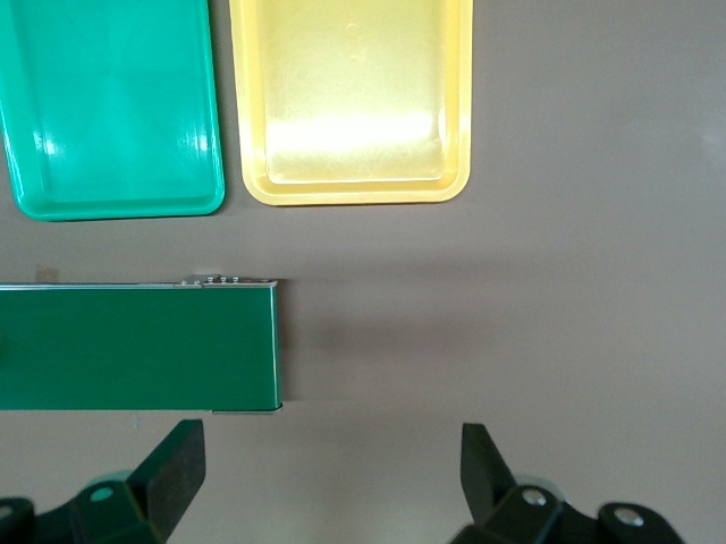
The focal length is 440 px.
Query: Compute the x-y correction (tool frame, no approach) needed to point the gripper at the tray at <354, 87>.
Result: 0.001 meters right, 0.237 meters up
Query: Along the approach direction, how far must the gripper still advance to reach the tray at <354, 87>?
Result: Roughly 0.381 meters
